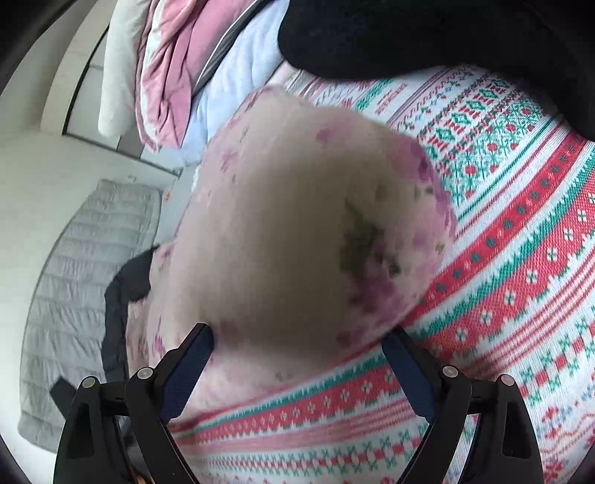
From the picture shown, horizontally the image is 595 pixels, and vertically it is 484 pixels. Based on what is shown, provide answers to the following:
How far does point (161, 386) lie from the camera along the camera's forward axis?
6.3 cm

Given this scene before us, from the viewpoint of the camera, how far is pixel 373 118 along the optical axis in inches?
5.52

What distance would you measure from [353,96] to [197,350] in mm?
225

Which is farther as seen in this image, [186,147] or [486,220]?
[186,147]

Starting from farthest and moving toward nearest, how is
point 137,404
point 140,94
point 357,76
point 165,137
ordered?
point 165,137, point 140,94, point 357,76, point 137,404

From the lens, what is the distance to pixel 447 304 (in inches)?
3.22

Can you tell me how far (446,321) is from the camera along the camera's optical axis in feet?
0.263

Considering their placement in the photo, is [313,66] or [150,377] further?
[313,66]

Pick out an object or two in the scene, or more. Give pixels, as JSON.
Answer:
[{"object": "garment", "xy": [290, 242]}, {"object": "grey quilted headboard", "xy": [75, 298]}]

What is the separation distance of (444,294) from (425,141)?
3.45 inches

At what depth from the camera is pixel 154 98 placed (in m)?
0.319

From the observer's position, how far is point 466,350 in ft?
0.229

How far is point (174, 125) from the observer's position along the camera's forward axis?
397 millimetres

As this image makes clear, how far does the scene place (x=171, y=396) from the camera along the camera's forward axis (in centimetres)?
6.5

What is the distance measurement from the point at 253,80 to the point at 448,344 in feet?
1.518

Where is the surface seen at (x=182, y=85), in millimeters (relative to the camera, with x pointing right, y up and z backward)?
(-232, 352, -320)

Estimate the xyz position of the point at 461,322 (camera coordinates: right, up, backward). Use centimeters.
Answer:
(6.7, -2.6, -7.5)

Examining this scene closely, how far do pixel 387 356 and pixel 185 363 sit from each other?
0.292ft
